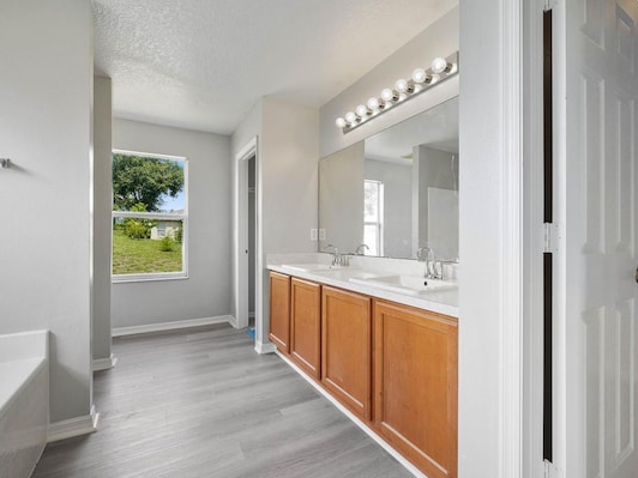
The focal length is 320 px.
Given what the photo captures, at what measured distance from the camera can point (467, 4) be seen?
1.02 meters

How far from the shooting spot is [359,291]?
5.77 ft

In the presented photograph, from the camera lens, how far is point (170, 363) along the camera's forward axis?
114 inches

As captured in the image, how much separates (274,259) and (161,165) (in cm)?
207

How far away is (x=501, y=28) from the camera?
0.92 m

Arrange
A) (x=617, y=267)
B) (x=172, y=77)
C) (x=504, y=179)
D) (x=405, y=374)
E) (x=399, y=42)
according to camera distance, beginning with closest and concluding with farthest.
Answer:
(x=504, y=179) < (x=617, y=267) < (x=405, y=374) < (x=399, y=42) < (x=172, y=77)

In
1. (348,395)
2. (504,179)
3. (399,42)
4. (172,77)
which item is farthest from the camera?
(172,77)

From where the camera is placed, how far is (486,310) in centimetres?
97

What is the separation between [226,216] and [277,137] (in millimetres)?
1570

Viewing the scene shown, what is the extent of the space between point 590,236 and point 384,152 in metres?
1.69

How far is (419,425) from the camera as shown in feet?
4.45

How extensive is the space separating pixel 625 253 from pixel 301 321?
6.32 ft

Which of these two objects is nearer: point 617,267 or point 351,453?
point 617,267

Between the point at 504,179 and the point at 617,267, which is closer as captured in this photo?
the point at 504,179

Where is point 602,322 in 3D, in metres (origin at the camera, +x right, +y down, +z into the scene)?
(0.98, 0.29, 1.04)

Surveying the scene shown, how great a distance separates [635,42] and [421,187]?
118 centimetres

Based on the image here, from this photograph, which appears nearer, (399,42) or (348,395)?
(348,395)

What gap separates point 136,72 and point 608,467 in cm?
377

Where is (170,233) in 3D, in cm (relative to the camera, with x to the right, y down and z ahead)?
(-186, -7, 410)

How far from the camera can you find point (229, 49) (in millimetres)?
2399

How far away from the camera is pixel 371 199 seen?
265 centimetres

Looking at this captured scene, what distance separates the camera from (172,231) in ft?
13.4

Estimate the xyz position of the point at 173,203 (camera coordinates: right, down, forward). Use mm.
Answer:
(-1819, -447, 4085)
